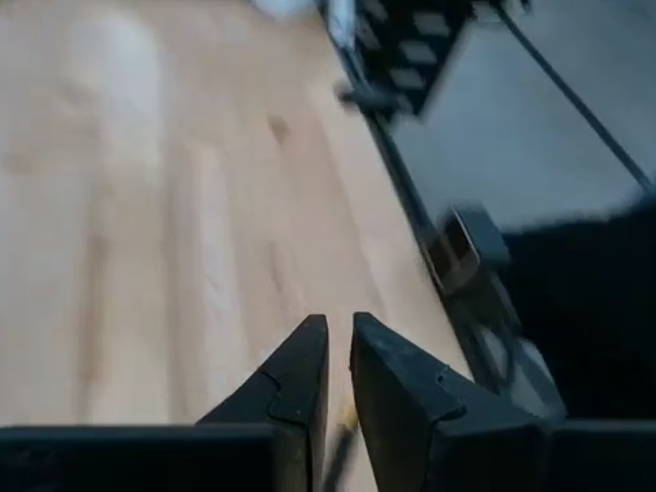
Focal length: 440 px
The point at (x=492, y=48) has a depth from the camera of 246.8 centimeters.
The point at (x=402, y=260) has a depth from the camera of 32.7 centimeters.
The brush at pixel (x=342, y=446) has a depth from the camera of 23.6 centimeters.
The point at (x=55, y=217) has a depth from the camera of 28.3 centimeters.
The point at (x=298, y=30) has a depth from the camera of 49.3 centimeters.
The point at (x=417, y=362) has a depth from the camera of 7.7 centimeters.
